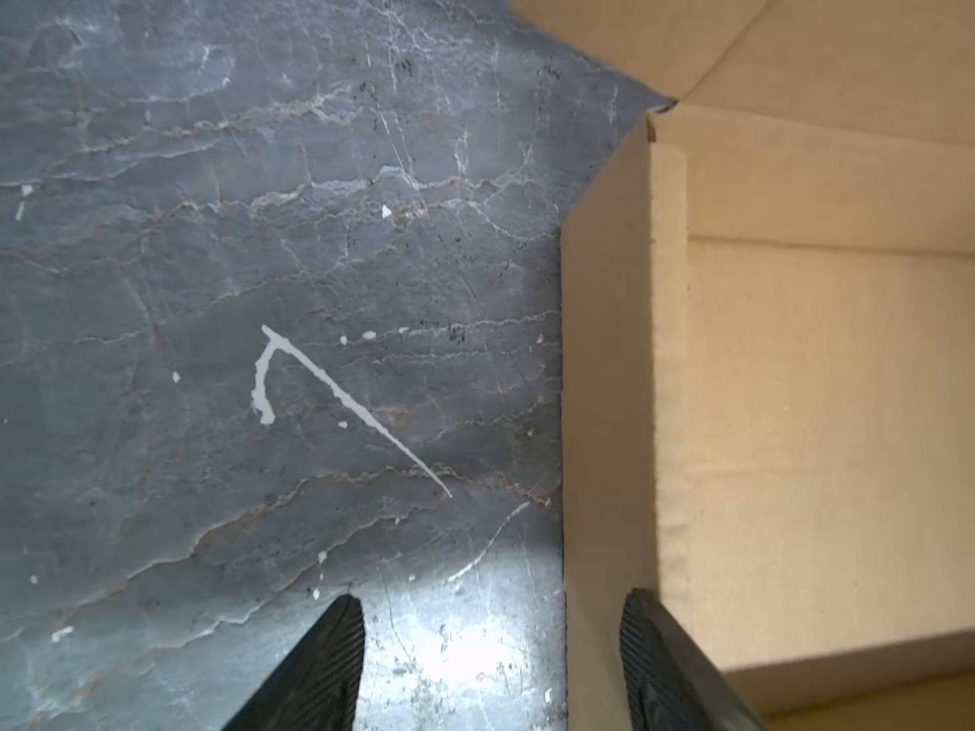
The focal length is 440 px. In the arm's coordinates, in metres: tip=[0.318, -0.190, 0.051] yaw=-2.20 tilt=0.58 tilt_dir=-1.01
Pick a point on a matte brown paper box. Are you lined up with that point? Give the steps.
Matte brown paper box: pixel (842, 241)
Going straight down, the gripper lands at: (458, 562)
Error right in the image ≈ 0.140 m
Error up in the image ≈ 0.101 m
Image right, in the arm's axes = (cos(yaw), sin(yaw)) = (cos(-2.20), sin(-2.20)) = (-0.589, -0.808)
Image up, in the arm's axes = (-sin(yaw), cos(yaw)) = (0.808, -0.589)
Move = error right × image right + error up × image up = 0.140 × (-0.589, -0.808) + 0.101 × (0.808, -0.589) = (-0.001, -0.173) m
Goal = tip + move = (0.318, -0.190) + (-0.001, -0.173) = (0.317, -0.363) m
Length of the move = √((-0.001)² + (-0.173)²) = 0.173 m
Lined up (within 0.02 m)? 0.173 ≥ 0.02, so no
